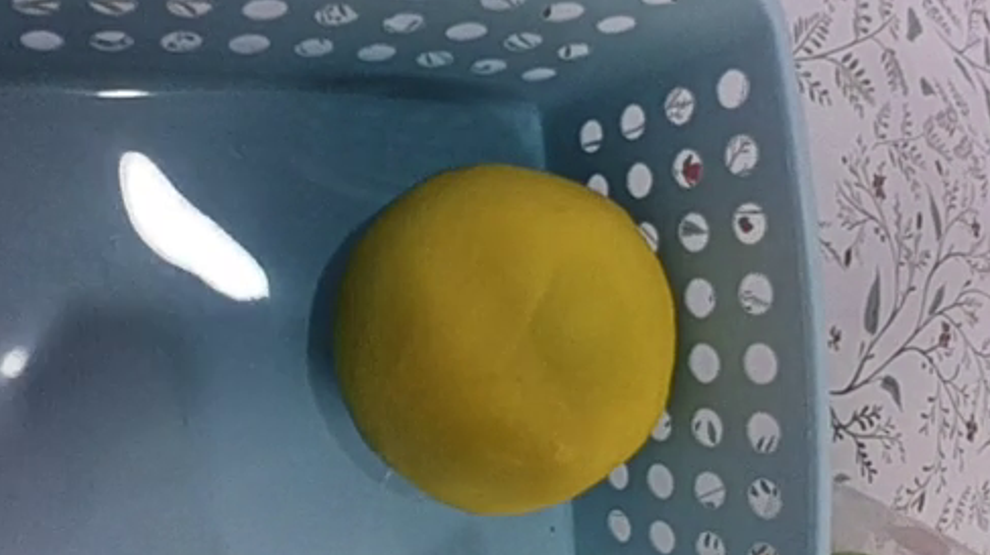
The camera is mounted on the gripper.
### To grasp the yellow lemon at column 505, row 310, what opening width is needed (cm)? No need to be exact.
Roughly 7 cm.

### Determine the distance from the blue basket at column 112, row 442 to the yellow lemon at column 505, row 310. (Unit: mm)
Roughly 92 mm.

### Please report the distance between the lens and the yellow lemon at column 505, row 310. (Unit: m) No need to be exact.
Roughly 0.12 m.

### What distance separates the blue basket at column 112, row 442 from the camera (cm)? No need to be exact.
Roughly 13 cm.

